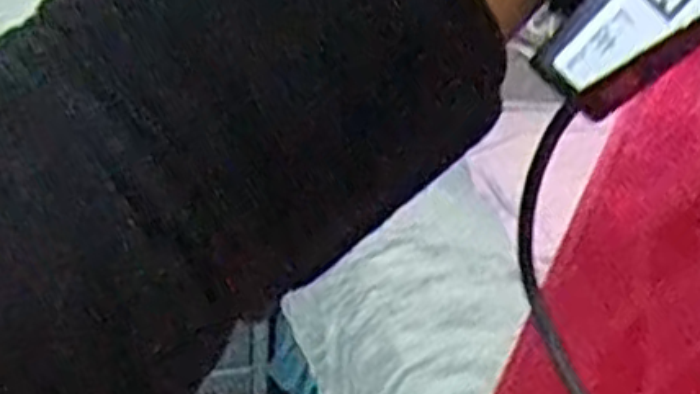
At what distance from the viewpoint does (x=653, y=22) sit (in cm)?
25.5

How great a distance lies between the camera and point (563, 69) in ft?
0.86

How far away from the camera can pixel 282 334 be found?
1.16 meters

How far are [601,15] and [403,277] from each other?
2.480ft

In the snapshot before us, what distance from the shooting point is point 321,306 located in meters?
1.03

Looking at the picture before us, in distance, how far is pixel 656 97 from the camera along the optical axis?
14.92 inches

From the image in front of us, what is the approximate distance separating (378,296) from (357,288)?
0.082ft

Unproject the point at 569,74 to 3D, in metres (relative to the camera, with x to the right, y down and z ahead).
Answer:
(0.059, -0.033, 0.262)

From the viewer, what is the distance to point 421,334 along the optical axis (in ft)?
3.04

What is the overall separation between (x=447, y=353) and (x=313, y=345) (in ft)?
0.70

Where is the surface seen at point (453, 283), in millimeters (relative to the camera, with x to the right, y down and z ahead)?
(102, 85, 976)

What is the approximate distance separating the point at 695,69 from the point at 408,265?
0.65 metres

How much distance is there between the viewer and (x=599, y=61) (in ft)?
0.85

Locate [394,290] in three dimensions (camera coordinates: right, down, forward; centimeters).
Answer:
(4.5, 9.2, 98.9)

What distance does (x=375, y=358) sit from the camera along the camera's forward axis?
3.018 ft

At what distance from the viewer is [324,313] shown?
1.03m

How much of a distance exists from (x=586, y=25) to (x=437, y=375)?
0.64 m
